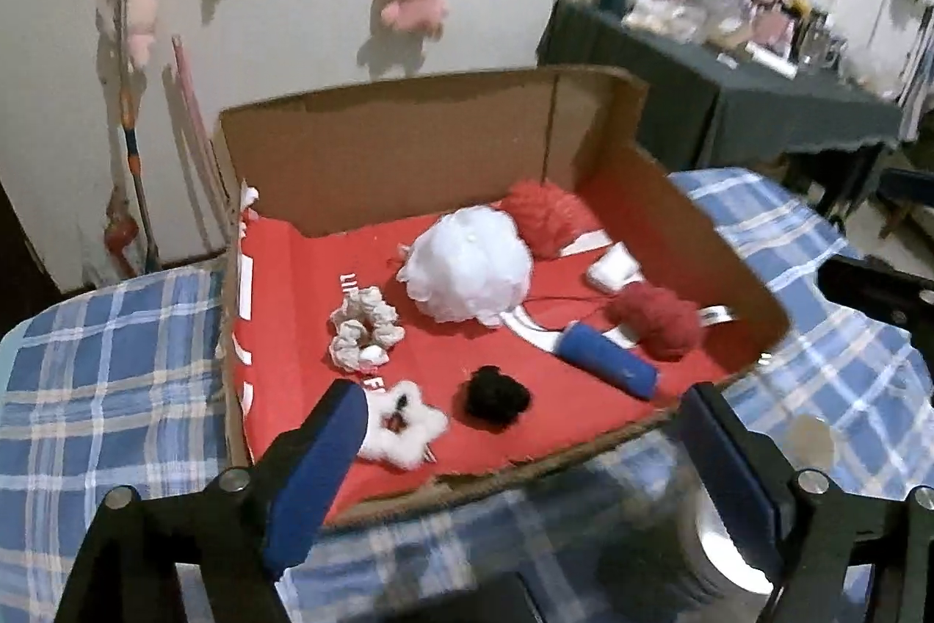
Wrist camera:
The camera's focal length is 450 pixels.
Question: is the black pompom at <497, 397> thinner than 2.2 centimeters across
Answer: No.

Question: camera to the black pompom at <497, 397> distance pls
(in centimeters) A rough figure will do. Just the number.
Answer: 26

